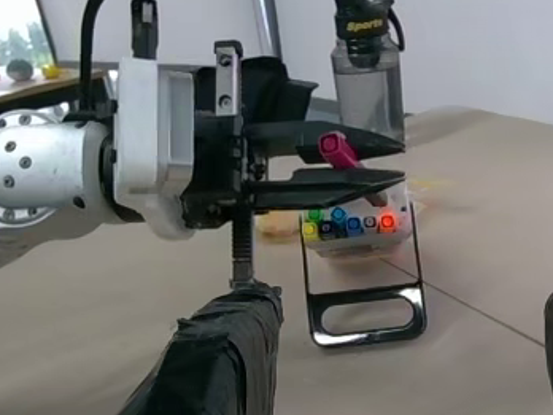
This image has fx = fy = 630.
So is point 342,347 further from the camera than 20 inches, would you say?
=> nope
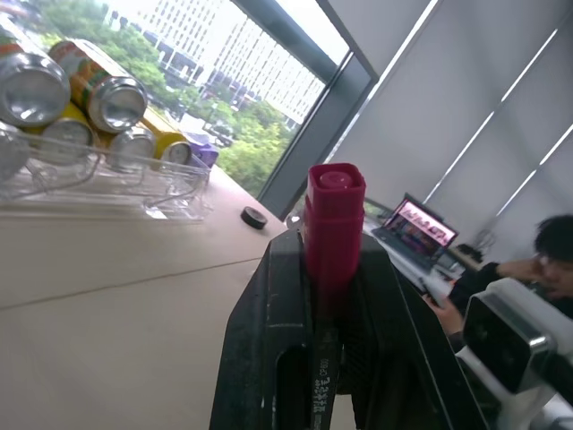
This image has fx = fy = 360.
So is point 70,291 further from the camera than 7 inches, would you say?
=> yep
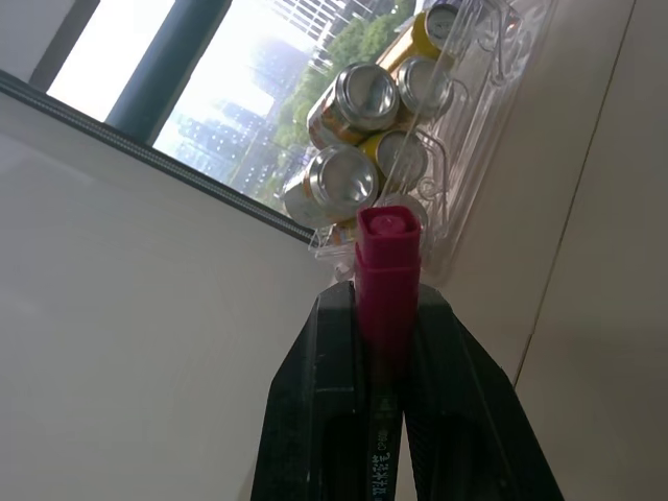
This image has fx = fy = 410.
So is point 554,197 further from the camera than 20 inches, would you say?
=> nope
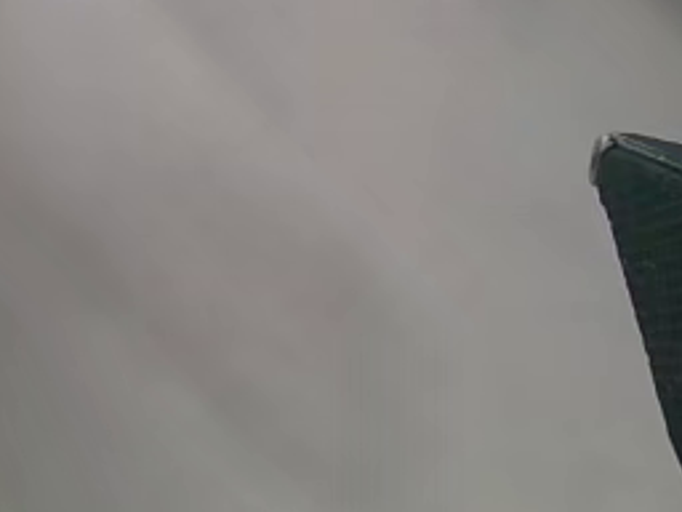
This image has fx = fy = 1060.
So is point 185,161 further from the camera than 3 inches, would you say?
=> yep
